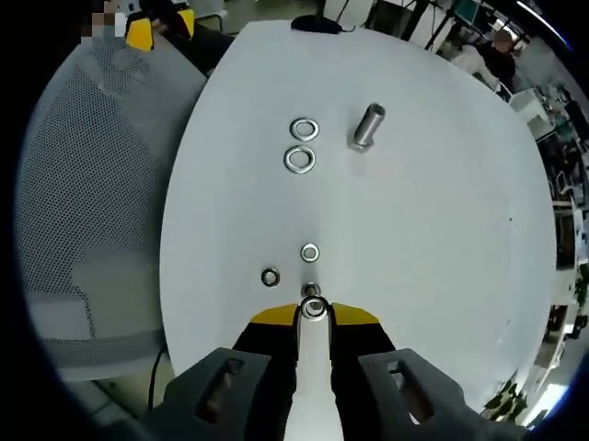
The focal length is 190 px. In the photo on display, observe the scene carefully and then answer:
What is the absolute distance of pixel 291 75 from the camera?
0.805 feet

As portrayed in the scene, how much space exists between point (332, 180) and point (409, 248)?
0.401ft

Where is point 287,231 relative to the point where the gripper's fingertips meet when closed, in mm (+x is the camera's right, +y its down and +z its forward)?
(-33, -42, 75)

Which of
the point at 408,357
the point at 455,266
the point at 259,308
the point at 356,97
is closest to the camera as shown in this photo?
the point at 408,357

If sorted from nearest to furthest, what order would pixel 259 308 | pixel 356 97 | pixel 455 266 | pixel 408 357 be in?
pixel 408 357, pixel 259 308, pixel 455 266, pixel 356 97

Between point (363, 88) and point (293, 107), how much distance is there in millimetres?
125

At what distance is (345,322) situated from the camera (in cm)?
8.6

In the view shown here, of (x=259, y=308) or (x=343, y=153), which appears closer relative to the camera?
(x=259, y=308)

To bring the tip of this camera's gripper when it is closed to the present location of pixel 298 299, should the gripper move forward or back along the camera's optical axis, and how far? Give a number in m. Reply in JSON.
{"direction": "forward", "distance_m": 0.063}

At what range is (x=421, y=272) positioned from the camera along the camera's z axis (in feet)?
0.677

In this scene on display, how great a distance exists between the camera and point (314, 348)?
7.16 inches

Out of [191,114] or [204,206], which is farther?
[191,114]

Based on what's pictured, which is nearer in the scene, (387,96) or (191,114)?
(191,114)

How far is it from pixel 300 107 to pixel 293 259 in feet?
0.647

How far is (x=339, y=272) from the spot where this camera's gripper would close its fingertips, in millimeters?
74

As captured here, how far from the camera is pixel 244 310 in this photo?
0.604ft

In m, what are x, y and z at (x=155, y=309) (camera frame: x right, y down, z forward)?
(-0.204, 0.121, 0.180)

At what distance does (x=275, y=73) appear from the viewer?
0.804ft

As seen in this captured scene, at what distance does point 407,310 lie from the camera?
0.645 feet

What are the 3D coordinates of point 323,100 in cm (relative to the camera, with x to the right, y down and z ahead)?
(2.2, -16.8, 23.8)

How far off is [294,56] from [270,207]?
28.4 centimetres

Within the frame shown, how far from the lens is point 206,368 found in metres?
0.046

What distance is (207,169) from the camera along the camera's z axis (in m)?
0.208

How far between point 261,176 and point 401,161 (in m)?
0.179

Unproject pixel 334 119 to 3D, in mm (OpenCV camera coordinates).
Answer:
(35, -131, 233)

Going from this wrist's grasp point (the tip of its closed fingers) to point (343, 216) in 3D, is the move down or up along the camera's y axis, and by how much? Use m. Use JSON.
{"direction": "up", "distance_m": 0.058}

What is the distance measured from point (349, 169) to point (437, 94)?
0.304 metres
